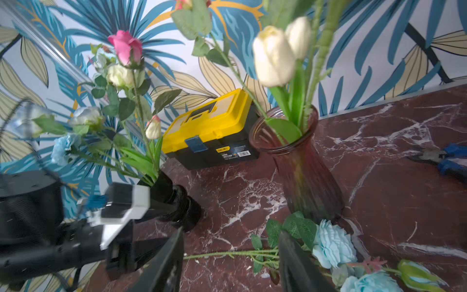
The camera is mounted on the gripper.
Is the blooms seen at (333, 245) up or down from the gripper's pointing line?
Down
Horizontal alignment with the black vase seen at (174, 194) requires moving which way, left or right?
Left
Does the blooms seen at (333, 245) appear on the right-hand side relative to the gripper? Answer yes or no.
Yes
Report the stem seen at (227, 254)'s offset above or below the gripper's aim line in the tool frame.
Down by 291 millimetres
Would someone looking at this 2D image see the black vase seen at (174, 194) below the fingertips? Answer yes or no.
No
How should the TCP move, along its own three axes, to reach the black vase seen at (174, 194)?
Left by 155 millimetres, then down by 233 millimetres, then forward by 284 millimetres
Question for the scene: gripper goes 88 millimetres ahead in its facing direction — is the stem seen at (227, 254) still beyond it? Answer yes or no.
Yes
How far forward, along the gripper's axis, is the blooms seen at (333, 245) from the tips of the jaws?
92 millimetres
